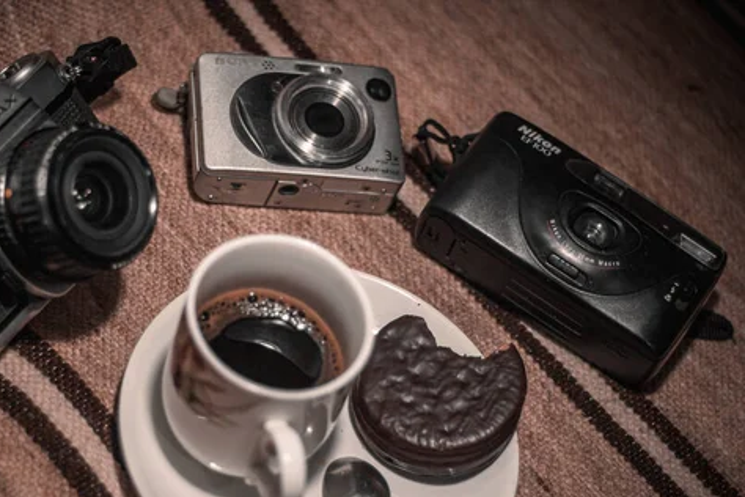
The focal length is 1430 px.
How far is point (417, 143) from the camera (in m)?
0.68
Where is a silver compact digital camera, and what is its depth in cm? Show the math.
Location: (294, 134)
Edge pixels: (189, 115), (401, 151)
Size in pixels = √((401 - 189)² + (151 - 115)²) = 215 px
Physical size ≈ 9.4 cm
Distance from the camera = focal length × physical size / size in pixels = 1430 × 9.4 / 215 = 62.5 cm
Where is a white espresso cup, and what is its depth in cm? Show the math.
Location: (250, 404)
Edge pixels: (238, 474), (297, 238)
Size in pixels = √((297 - 238)² + (474 - 238)²) = 243 px
Physical size ≈ 8.5 cm
Distance from the camera = focal length × physical size / size in pixels = 1430 × 8.5 / 243 = 50.0 cm
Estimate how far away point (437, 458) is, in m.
0.54
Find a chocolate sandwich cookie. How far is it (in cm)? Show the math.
Location: (436, 403)
Edge pixels: (355, 386), (517, 422)
Size in pixels = √((517 - 355)² + (422 - 386)²) = 166 px
Physical size ≈ 6.4 cm
Distance from the camera = focal length × physical size / size in pixels = 1430 × 6.4 / 166 = 55.1 cm
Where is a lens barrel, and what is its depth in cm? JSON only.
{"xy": [74, 203], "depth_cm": 53.3}
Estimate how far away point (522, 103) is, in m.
0.71
